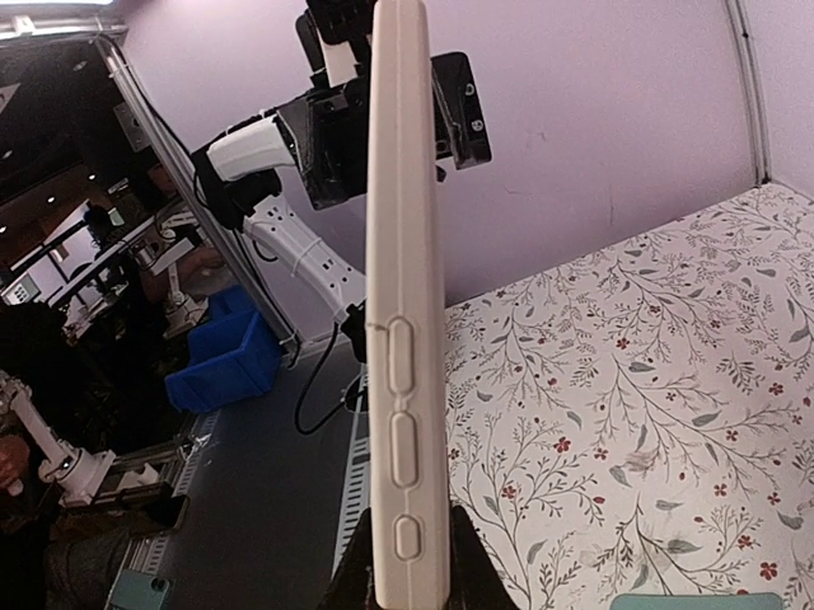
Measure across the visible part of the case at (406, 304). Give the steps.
True span ~ 1.2 cm
Edges: (366, 306), (442, 304)
Apparent span = sqrt((442 - 366)**2 + (306 - 304)**2) = 76 px
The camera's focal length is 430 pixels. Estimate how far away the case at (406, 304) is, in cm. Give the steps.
Depth = focal length * true span / apparent span = 430 * 1.2 / 76 = 6.8 cm
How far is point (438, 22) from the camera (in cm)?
56.6
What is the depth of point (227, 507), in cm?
56.5
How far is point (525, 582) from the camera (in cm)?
32.4
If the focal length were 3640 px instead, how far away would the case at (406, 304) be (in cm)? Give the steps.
Depth = focal length * true span / apparent span = 3640 * 1.2 / 76 = 57.5 cm
